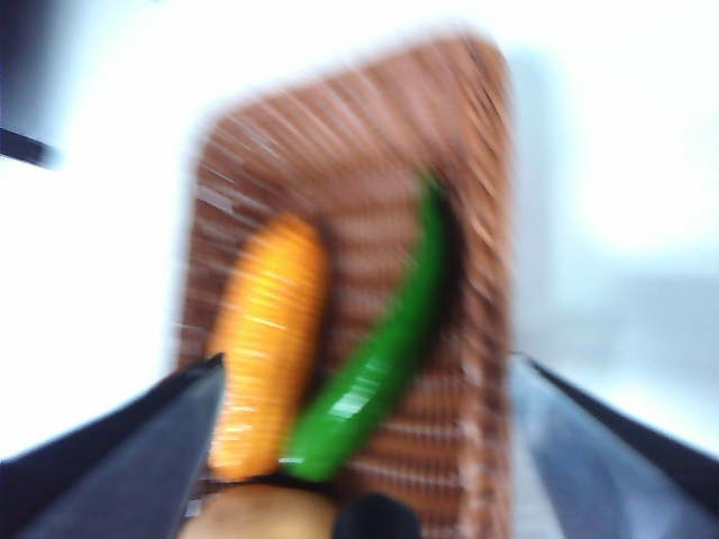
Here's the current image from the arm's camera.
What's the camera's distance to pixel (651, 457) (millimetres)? approximately 71 mm
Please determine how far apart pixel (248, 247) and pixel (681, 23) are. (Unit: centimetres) approximately 25.0 cm
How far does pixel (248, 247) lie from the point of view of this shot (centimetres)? approximately 31.5 cm
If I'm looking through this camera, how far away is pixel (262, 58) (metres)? approximately 0.377 m
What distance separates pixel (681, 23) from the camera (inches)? approximately 8.7 in
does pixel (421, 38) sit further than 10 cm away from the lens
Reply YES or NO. YES
